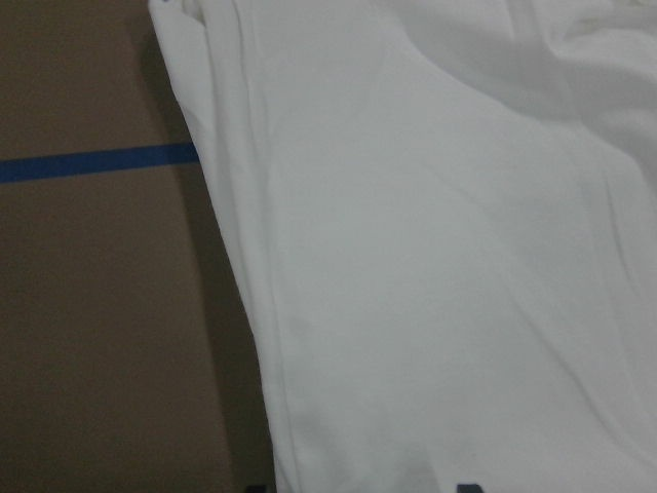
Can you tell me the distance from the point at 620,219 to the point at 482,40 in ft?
0.383

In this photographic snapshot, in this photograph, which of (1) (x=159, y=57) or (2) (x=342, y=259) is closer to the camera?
(2) (x=342, y=259)

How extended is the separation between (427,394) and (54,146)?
0.184 metres

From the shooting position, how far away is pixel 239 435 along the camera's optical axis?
17.2 centimetres

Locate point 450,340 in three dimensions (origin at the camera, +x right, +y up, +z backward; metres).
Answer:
(0.050, -0.038, -0.198)

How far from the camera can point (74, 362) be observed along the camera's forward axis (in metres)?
0.172

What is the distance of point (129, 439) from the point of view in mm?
166

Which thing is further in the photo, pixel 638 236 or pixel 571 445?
pixel 638 236

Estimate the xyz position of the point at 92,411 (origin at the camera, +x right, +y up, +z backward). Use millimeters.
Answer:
(-83, -57, -168)

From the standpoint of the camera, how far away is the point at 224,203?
19.2cm

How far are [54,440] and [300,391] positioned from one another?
8.5 cm

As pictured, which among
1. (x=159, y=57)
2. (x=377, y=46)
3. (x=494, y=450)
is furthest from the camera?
(x=377, y=46)

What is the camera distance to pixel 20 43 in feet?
0.701

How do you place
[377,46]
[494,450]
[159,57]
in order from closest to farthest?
1. [494,450]
2. [159,57]
3. [377,46]

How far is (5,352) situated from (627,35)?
353 mm

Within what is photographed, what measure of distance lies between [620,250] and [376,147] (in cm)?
12.9

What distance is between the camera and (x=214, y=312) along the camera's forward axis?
0.613 feet

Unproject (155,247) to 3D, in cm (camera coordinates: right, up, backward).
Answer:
(-7.0, 0.1, -19.2)

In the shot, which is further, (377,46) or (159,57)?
(377,46)

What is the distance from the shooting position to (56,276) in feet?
0.596

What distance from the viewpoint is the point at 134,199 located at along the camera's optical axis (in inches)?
7.79

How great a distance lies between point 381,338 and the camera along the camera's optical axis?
19.0cm
